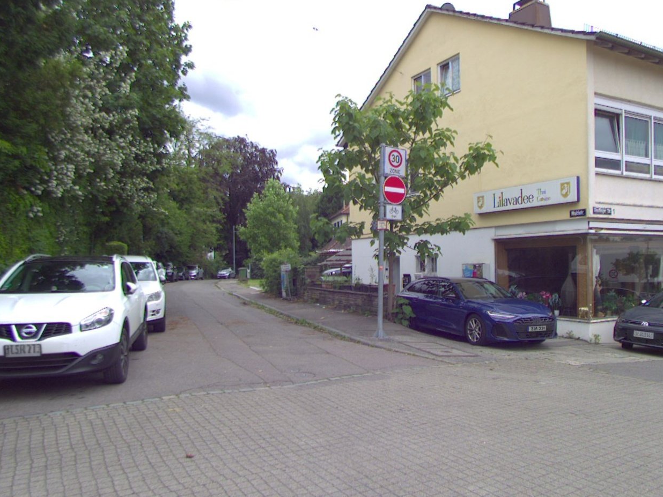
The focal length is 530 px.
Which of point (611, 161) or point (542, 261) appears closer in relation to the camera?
point (611, 161)

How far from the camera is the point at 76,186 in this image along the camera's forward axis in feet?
39.0

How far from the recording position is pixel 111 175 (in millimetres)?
13746

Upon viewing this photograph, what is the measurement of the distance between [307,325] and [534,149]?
7.52 metres

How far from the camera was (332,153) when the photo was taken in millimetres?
12866

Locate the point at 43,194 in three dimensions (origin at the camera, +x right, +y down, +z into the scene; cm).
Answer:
(-598, -106, 1126)

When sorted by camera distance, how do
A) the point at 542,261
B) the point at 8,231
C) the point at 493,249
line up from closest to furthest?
the point at 8,231
the point at 493,249
the point at 542,261

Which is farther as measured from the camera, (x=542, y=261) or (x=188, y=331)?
(x=542, y=261)

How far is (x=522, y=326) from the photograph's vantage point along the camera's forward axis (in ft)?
35.6

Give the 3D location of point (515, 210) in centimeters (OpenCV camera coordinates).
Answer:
(515, -100, 1480)

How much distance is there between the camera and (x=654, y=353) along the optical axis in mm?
10929

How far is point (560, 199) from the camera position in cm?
1325

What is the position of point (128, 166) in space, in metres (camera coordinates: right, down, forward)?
(-5.45, -2.12, 14.55)

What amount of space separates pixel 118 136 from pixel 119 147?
896 millimetres

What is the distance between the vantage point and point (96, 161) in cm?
1351

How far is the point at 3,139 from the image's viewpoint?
937 cm

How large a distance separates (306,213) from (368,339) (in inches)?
2045

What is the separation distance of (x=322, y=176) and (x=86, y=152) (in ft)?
19.0

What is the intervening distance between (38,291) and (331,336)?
20.2ft

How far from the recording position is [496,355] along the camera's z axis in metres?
9.53

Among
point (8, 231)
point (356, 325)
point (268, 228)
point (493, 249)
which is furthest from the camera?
point (268, 228)

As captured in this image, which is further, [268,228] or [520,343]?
[268,228]

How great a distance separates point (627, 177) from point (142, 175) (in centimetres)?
1287
